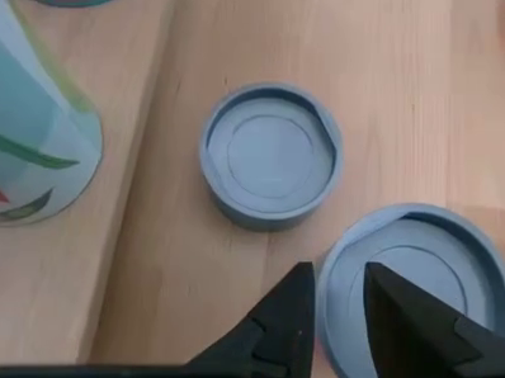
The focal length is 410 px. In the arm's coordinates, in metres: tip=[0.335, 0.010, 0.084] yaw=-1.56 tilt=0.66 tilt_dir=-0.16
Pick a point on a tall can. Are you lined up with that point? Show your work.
Tall can: at (4, 126)
Spot straight below the gripper: (329, 293)
Gap right in the picture ≈ -0.087 m
Gap up in the picture ≈ 0.038 m
Picture right, in the arm's axes = (cos(yaw), sin(yaw)) = (cos(-1.56), sin(-1.56)) = (0.011, -1.000)
Picture up, in the arm's axes = (-sin(yaw), cos(yaw)) = (1.000, 0.011)
Move = gap right × picture right + gap up × picture up = -0.087 × (0.011, -1.000) + 0.038 × (1.000, 0.011) = (0.037, 0.087) m
New position = tip + move = (0.335, 0.010) + (0.037, 0.087) = (0.372, 0.097) m
Distance to move = √(0.037² + 0.087²) = 0.095 m
Lined up (within 0.02 m)? 0.095 ≥ 0.02, so no
